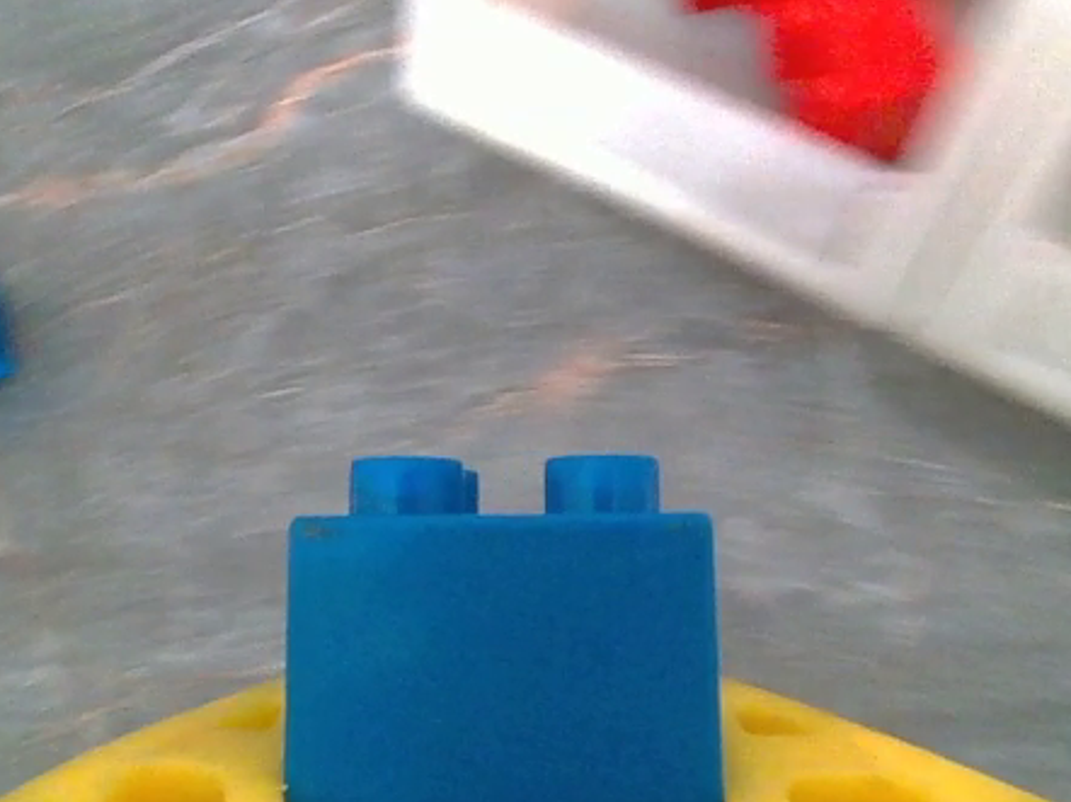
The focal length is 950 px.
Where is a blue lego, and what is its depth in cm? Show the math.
Position in the image: (505, 754)
Edges: (286, 711), (717, 706)
Apparent size = √((717 - 286)² + (711 - 706)²) = 431 px
True size ≈ 3.1 cm
Depth = focal length · true size / apparent size = 950 · 3.1 / 431 = 6.8 cm
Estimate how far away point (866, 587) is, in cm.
19.6
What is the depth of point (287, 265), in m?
0.248
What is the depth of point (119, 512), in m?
0.241
